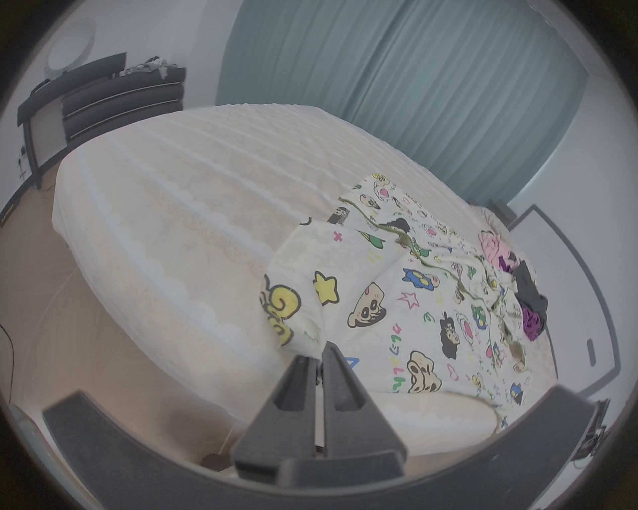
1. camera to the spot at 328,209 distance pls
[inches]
9.6 in
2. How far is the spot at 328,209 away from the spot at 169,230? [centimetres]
19.7 cm
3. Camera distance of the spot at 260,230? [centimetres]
17.3 cm
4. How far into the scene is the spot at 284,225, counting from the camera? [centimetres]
19.1 cm
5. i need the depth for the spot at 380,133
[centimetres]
125.6 cm
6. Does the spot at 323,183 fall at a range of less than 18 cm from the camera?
no
